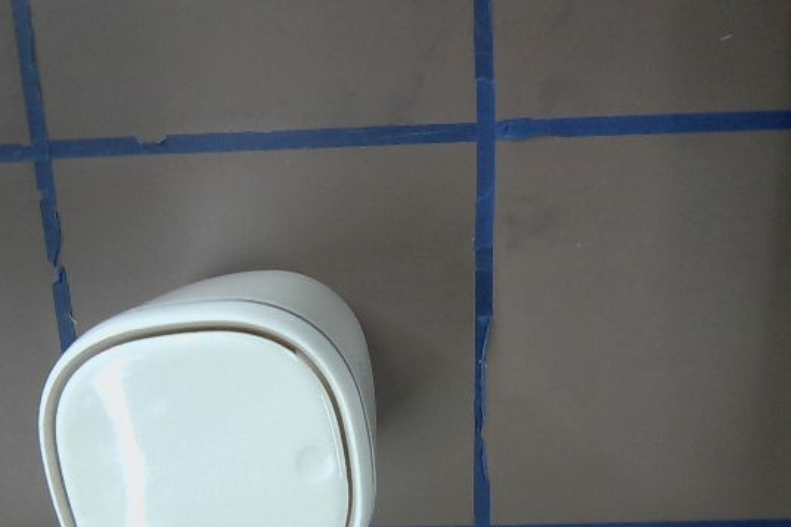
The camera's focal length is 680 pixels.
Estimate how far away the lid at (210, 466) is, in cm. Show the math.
True size ≈ 11.4 cm
Opposite edges: (62, 483), (344, 452)
Size in the image = √((344 - 62)² + (483 - 452)²) = 284 px
Depth = focal length · true size / size in the image = 680 · 11.4 / 284 = 27.3 cm
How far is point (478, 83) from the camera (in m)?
0.362
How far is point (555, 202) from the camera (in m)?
0.377
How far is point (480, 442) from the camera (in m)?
0.413
